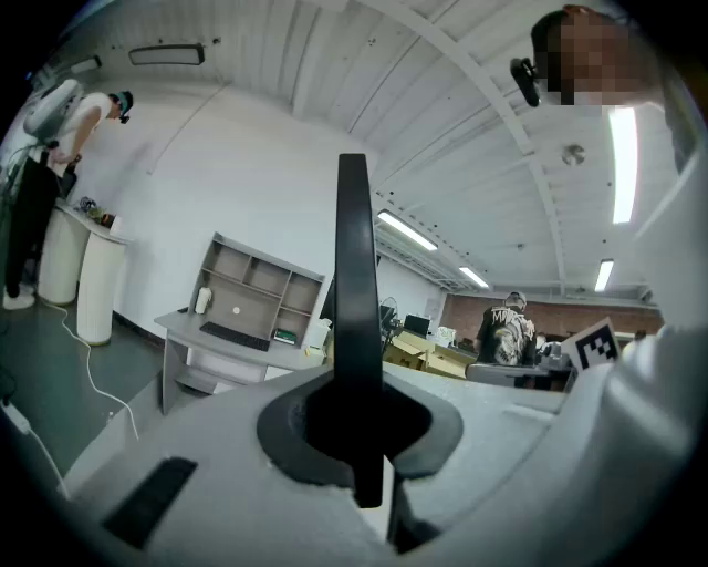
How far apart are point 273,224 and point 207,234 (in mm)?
531

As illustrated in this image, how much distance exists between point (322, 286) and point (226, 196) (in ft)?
3.515

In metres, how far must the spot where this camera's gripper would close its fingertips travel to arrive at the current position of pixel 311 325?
1.251

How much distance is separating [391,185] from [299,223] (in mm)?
1634

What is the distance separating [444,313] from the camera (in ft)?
18.372

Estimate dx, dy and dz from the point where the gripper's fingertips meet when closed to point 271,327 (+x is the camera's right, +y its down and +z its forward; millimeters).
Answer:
(-618, 286, 1020)

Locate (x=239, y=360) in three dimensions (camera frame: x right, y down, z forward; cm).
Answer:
(-65.1, 45.0, 78.3)

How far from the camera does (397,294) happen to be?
5.052 metres

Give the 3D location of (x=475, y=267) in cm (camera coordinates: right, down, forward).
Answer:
(299.7, -34.0, 362.6)

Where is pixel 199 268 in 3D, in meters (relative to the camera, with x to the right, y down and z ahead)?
(-1.146, -0.093, 0.972)

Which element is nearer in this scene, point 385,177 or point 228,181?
point 228,181

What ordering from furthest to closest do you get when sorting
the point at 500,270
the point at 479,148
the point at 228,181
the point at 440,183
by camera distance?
the point at 500,270
the point at 440,183
the point at 479,148
the point at 228,181

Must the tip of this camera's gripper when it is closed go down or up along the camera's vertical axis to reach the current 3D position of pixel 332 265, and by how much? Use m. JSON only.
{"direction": "up", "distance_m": 0.193}

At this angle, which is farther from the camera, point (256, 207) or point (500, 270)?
point (500, 270)

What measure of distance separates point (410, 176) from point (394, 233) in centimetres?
158.3

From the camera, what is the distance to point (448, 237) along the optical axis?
2.959 metres

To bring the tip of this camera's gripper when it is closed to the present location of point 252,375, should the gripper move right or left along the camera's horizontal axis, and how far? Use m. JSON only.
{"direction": "left", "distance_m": 0.738}

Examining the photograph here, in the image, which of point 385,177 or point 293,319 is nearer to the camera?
point 293,319

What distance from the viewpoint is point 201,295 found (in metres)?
0.950

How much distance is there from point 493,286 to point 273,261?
5.698 m

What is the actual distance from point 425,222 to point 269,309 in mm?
2823

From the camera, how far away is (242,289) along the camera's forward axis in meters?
1.146

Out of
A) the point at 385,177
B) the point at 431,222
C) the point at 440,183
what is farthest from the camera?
the point at 431,222

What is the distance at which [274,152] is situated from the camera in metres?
1.182

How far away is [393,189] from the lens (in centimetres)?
230.5

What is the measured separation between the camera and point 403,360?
7.790 ft

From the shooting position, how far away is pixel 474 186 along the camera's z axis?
1.636 meters
